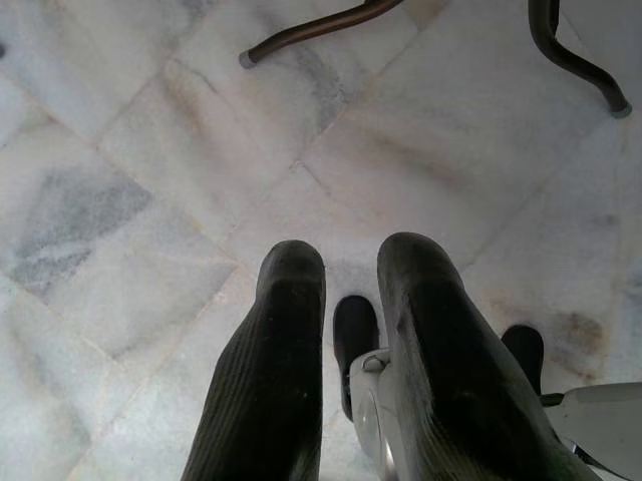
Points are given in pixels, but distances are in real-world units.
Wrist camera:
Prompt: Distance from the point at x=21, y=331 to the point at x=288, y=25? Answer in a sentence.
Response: Going straight from the point at x=288, y=25 to the point at x=21, y=331 covers 65.9 cm.

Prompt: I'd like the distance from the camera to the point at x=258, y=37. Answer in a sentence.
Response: By my estimate, the point at x=258, y=37 is 67.1 cm from the camera.

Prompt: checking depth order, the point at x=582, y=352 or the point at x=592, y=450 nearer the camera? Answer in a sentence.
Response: Looking at the point at x=582, y=352 and the point at x=592, y=450, the camera sits closer to the point at x=592, y=450.

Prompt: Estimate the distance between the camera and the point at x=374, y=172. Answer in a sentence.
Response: By my estimate, the point at x=374, y=172 is 65.8 cm from the camera.

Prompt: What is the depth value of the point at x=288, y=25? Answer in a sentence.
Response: In camera coordinates, the point at x=288, y=25 has a depth of 67.1 cm.

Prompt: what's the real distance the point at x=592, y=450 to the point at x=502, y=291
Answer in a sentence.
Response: The distance from the point at x=592, y=450 to the point at x=502, y=291 is 28.6 cm.

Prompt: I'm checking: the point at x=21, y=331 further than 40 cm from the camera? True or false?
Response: true

